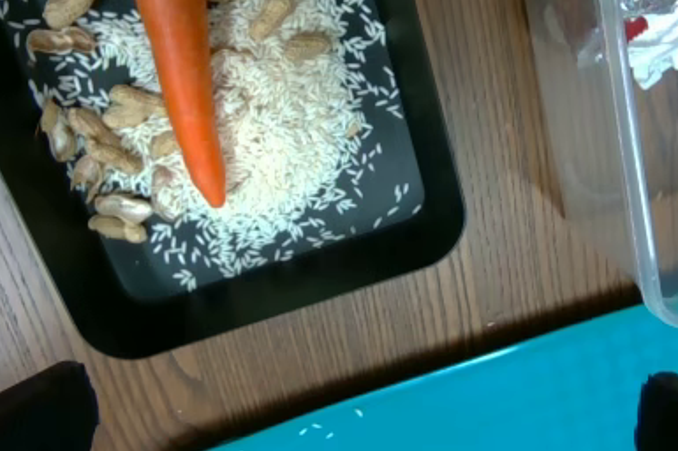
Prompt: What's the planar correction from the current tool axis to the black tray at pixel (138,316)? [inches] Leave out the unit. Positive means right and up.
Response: (-4.6, -4.5)

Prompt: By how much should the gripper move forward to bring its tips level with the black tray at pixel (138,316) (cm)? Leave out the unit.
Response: 16.4

